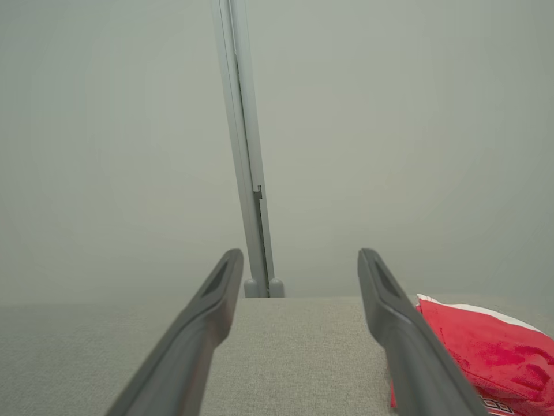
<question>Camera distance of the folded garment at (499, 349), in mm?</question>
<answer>238 millimeters.</answer>
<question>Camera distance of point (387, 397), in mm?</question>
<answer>249 millimeters.</answer>
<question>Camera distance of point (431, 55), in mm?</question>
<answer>597 millimeters.</answer>
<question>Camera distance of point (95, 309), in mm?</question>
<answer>488 millimeters.</answer>
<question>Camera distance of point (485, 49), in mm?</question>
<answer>576 millimeters.</answer>
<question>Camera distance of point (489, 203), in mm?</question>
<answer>635 millimeters.</answer>
